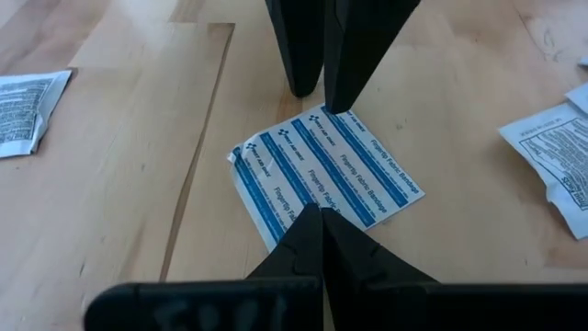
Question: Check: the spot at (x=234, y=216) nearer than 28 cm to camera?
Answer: yep

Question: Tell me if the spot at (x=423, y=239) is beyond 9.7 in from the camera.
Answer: nope

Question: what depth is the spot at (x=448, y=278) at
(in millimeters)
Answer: Looks like 101 mm.

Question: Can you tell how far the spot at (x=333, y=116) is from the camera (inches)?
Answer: Roughly 5.4 in.

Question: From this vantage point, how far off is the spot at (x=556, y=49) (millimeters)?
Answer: I'd estimate 158 mm.

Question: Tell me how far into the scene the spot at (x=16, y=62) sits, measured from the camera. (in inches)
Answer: Its depth is about 6.3 in.

